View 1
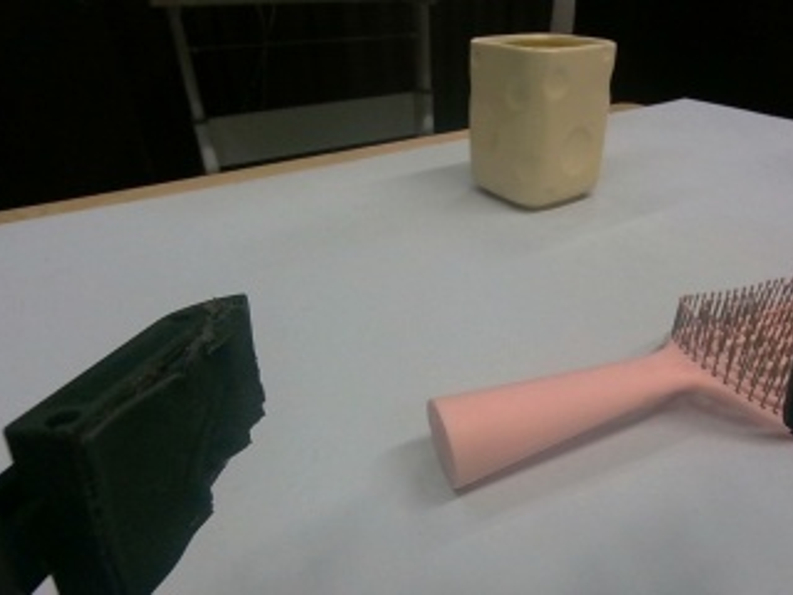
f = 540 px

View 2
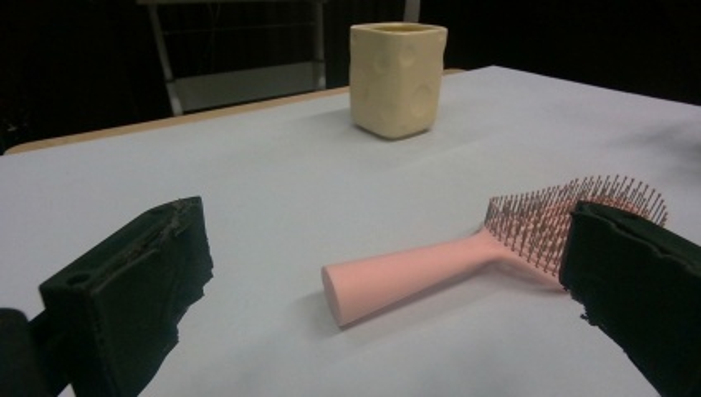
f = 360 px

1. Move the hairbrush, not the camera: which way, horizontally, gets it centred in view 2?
left
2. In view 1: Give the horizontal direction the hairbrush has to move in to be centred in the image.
left
